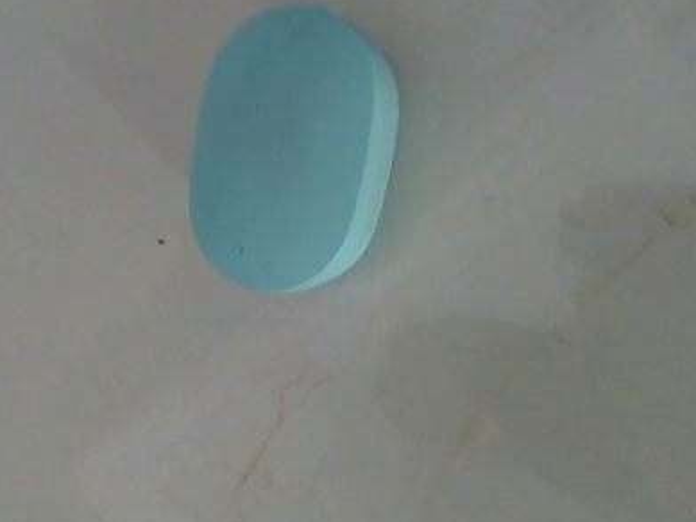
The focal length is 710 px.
- 70 millimeters: is the light-blue smooth oval plastic case @ (292, 145) wider than that? Reply YES or NO.
- NO
- what is distance of the light-blue smooth oval plastic case @ (292, 145) to the camera
- 142 millimeters
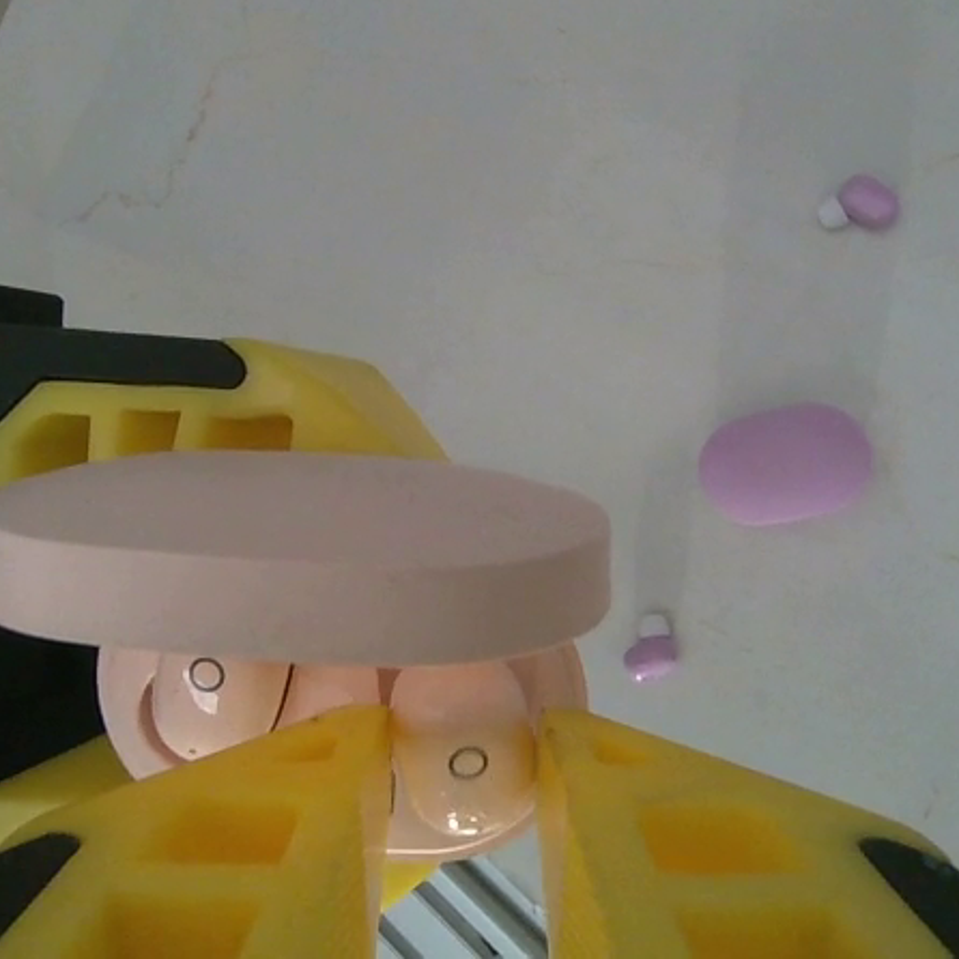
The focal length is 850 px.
- 90 millimeters: is the closed purple case @ (783, 463) wider than that? Reply YES or NO.
- NO
- what is distance of the pink earbud @ (471, 777) to the camera
- 88 millimeters
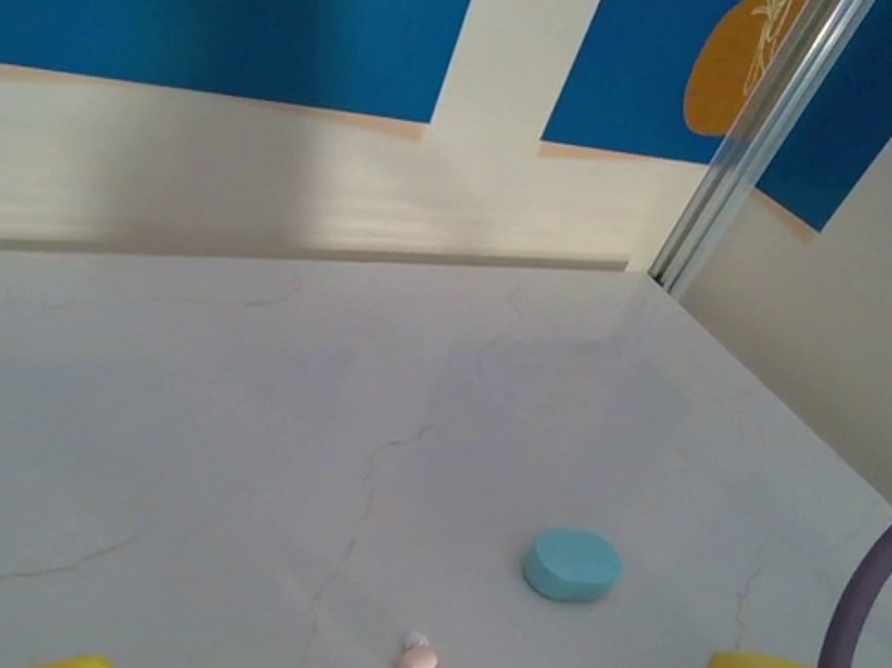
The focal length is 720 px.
- 40 millimeters: is the blue case @ (571, 564) wider than that? Reply YES or NO.
- YES
- what is distance of the blue case @ (571, 564) to the camera
- 432 millimeters
